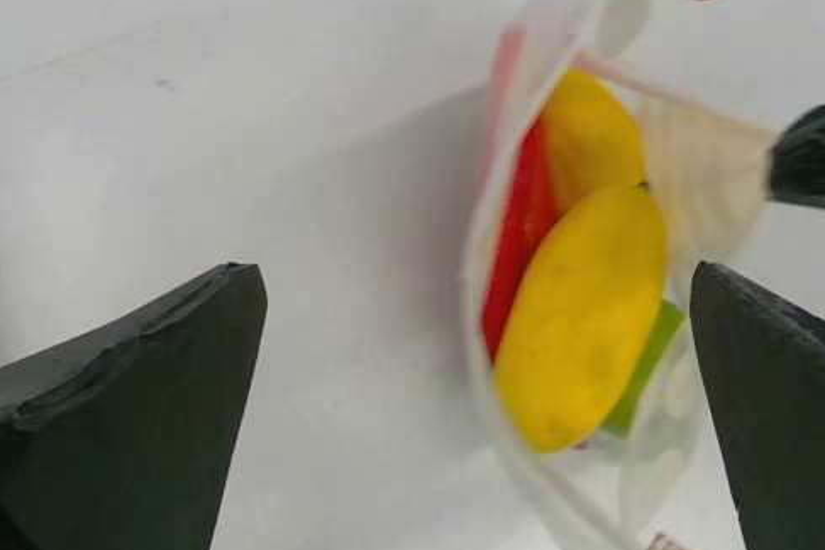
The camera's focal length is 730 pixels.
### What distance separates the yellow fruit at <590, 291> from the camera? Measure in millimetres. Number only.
318

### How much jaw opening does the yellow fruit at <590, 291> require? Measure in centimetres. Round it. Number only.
6

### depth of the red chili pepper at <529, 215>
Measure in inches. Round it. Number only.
14

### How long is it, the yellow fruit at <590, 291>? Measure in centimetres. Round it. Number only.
12

